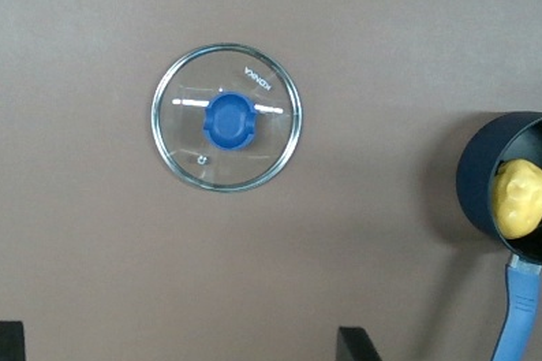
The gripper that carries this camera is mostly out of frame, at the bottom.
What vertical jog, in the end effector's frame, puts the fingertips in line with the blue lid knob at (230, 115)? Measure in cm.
up 7.0 cm
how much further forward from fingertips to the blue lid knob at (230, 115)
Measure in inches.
16.1 in
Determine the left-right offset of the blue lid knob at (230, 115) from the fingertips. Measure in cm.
right 2.6 cm
